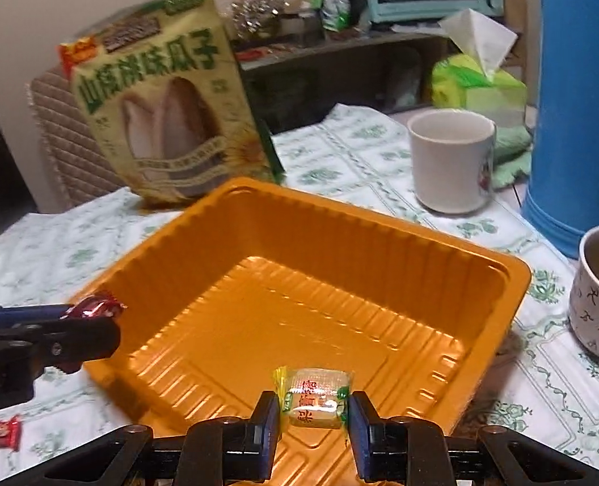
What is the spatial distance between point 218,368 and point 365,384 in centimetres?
11.0

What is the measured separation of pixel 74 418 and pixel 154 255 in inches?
5.89

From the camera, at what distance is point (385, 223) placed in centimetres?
29.6

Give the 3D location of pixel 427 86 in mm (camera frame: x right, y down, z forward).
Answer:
(373, -475, 1163)

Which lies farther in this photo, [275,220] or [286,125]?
[286,125]

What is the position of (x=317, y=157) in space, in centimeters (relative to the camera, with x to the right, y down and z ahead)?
(2.4, -11.3, 55.3)

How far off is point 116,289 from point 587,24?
0.415 meters

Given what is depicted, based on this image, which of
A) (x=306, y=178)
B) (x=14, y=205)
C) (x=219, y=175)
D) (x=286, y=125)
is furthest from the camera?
(x=14, y=205)

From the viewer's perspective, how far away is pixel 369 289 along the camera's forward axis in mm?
322

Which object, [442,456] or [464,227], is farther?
[464,227]

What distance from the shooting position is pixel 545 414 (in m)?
0.217

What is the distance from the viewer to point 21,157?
1229 mm

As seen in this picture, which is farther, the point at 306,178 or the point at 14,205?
the point at 14,205

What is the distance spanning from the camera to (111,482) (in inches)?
2.40

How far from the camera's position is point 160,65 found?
0.386 metres

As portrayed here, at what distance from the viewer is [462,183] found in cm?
37.2

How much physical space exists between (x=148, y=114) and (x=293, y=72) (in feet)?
3.311

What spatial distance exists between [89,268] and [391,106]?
1.074 meters

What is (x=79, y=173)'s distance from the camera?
43.16 inches

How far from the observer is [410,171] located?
0.481 m

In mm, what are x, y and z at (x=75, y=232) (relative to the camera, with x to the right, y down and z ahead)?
(-309, -23, 529)

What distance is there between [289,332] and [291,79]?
3.876 feet

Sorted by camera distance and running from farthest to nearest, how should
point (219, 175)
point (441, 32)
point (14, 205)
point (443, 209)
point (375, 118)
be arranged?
1. point (14, 205)
2. point (441, 32)
3. point (375, 118)
4. point (219, 175)
5. point (443, 209)
